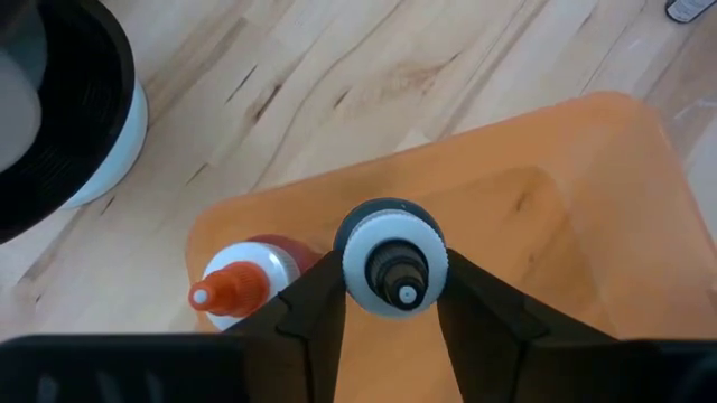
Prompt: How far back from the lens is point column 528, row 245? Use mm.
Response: 197 millimetres

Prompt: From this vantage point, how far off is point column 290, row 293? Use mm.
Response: 75 millimetres

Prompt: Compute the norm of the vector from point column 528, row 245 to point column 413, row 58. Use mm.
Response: 129 millimetres

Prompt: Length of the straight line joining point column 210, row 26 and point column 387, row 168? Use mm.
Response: 151 millimetres

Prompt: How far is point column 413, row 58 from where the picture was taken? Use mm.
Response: 222 millimetres

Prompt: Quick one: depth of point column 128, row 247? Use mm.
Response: 214 millimetres

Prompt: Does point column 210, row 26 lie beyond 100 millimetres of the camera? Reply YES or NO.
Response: YES

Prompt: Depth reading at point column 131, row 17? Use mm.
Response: 242 millimetres

